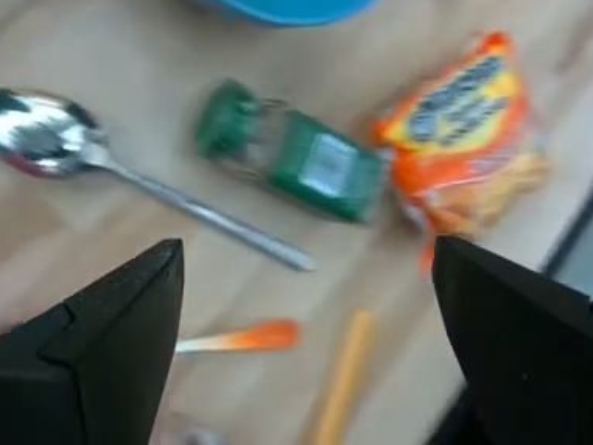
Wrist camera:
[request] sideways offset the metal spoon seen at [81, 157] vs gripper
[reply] 0.102 meters left
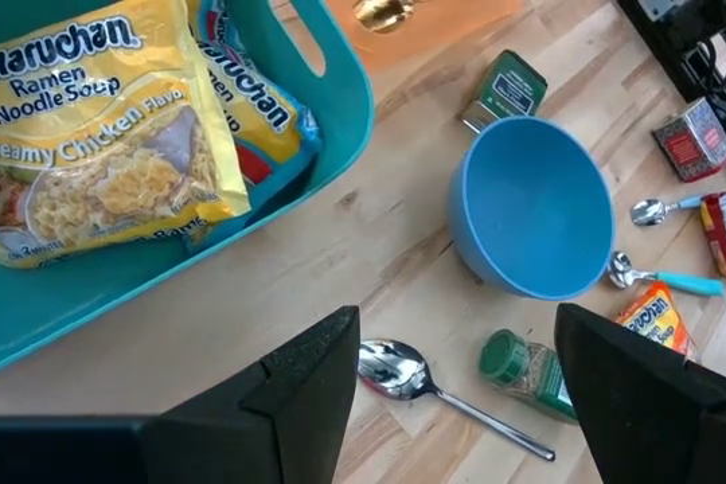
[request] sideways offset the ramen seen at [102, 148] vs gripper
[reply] 0.176 meters left
